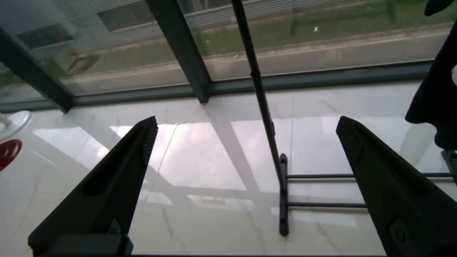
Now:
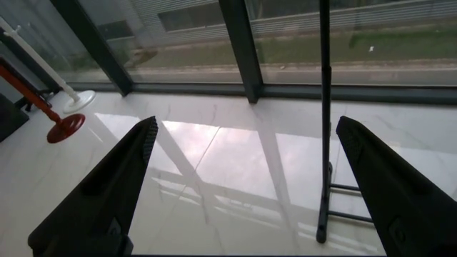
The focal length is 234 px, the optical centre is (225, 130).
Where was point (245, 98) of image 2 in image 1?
[196, 99]
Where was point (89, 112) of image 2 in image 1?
[27, 135]
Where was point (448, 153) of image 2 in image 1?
[384, 129]
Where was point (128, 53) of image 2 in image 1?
[62, 61]
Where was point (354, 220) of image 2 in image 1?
[312, 208]
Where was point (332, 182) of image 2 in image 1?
[288, 173]
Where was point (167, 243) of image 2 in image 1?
out of view
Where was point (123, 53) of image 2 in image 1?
[53, 63]
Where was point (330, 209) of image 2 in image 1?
[289, 200]
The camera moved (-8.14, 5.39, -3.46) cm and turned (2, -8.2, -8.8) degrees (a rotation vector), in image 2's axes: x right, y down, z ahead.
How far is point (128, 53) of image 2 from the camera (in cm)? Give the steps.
Match in image 1: (62, 61)
Lens distortion: small
Without the rotation = (62, 61) rotated by (-2, 8.2, 8.8) degrees = (119, 55)
Shift in x = 119 - 128 = -9 px, too small to triangulate
Depth ≈ 204.8 cm
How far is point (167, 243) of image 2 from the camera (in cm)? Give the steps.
Match in image 1: out of view, so can't triangulate
Depth ≈ 112.6 cm
